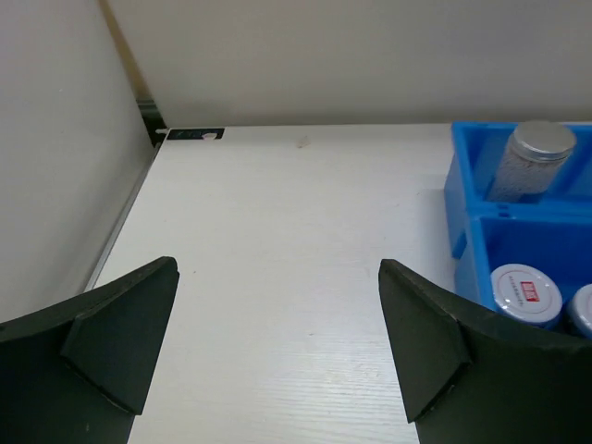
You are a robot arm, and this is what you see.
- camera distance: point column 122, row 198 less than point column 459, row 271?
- Nope.
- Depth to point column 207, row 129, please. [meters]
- 0.701 metres.
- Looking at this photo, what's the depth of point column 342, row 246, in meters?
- 0.501 metres.
